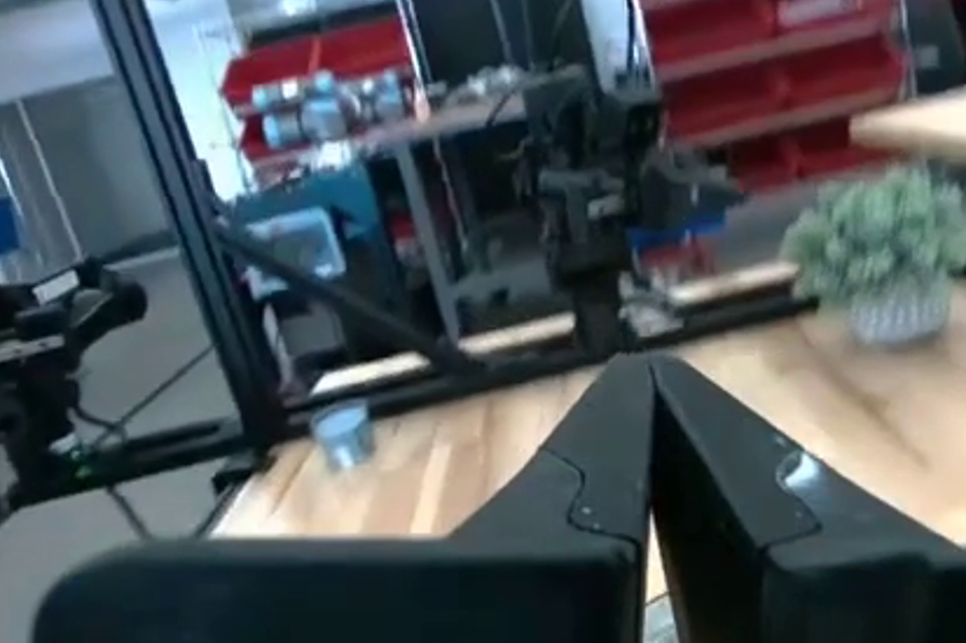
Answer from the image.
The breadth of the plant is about 98 mm.
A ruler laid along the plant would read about 143 mm.
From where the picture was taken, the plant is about 604 mm away.
